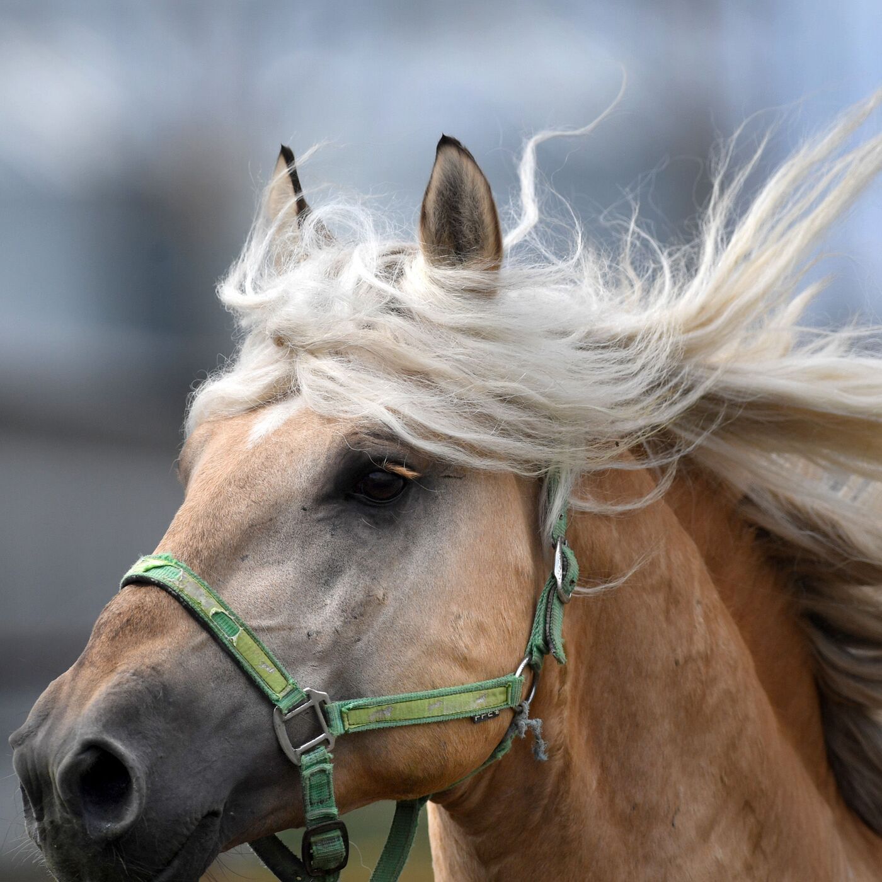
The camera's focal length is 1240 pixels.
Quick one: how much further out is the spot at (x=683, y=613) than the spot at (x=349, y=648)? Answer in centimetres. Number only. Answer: 17.2
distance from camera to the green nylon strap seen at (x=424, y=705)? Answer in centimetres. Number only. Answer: 97.0
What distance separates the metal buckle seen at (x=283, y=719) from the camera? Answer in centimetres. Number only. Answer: 93.6
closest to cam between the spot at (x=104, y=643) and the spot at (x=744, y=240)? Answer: spot at (x=104, y=643)
